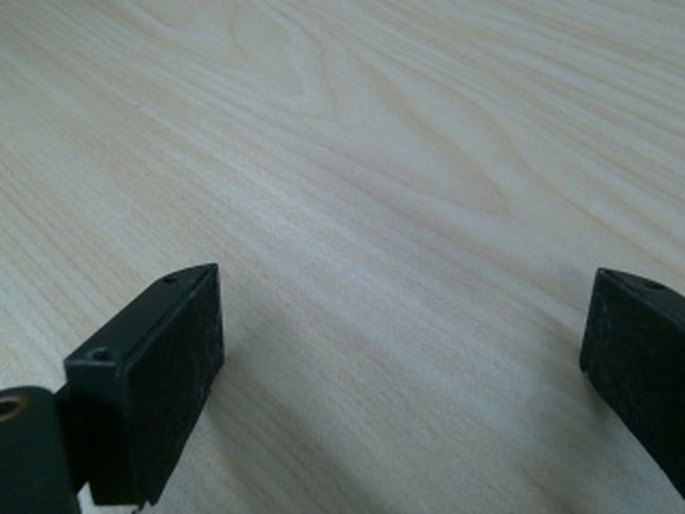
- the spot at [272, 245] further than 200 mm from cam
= No
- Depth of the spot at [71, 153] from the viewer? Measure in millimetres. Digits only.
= 135
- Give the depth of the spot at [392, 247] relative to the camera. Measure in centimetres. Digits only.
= 11.7
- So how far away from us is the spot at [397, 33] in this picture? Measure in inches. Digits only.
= 6.2
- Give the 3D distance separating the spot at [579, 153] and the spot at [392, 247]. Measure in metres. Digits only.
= 0.063
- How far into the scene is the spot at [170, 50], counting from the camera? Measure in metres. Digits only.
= 0.155
